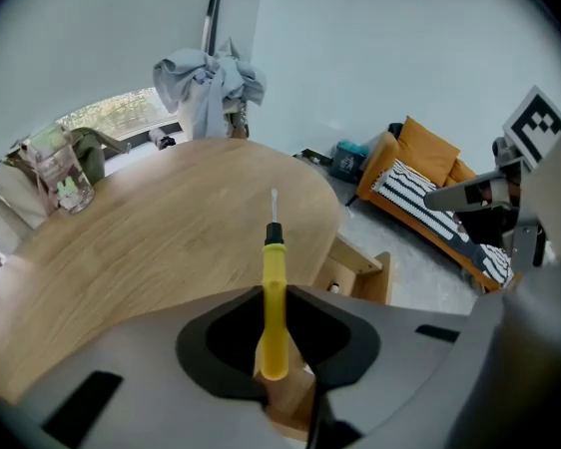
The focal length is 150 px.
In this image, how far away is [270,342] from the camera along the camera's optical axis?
0.309 ft

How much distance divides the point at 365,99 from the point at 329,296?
1.579 m

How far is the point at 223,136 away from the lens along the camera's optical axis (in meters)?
0.434

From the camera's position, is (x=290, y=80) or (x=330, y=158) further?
(x=330, y=158)

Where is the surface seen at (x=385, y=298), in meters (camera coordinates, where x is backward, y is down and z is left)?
(-0.235, 0.139, -0.194)

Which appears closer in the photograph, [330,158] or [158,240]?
[158,240]

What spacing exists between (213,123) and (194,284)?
45.8 cm

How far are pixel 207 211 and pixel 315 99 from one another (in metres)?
1.383

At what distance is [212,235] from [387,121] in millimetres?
1579

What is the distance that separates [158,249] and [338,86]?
64.10 inches

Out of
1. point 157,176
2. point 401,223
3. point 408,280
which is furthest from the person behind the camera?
point 401,223

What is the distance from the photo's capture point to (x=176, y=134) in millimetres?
559

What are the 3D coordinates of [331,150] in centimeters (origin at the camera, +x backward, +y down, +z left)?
(-135.1, -72.7, -51.3)

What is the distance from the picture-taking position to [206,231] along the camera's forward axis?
20.5 cm

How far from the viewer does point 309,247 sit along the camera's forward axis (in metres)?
0.224

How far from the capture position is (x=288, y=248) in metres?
0.216

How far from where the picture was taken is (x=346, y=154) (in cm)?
115.8

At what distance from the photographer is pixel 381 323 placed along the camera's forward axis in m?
0.051

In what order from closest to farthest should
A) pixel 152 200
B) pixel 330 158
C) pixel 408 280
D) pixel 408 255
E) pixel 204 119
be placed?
1. pixel 152 200
2. pixel 204 119
3. pixel 408 280
4. pixel 408 255
5. pixel 330 158

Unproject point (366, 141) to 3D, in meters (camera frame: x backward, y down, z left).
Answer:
(-1.176, -0.757, -0.805)

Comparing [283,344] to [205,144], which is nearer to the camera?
[283,344]

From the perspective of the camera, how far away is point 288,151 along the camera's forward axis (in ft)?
3.784

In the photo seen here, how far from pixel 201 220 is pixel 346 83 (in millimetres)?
1566
